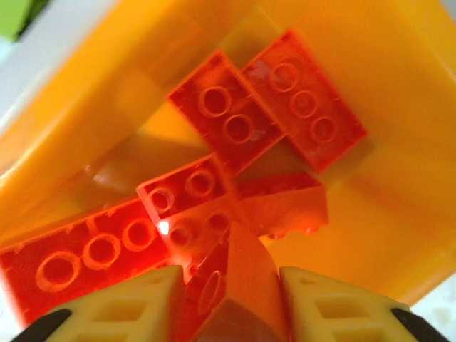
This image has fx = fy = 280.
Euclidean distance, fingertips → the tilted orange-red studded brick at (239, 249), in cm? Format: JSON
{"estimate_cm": 1.5}
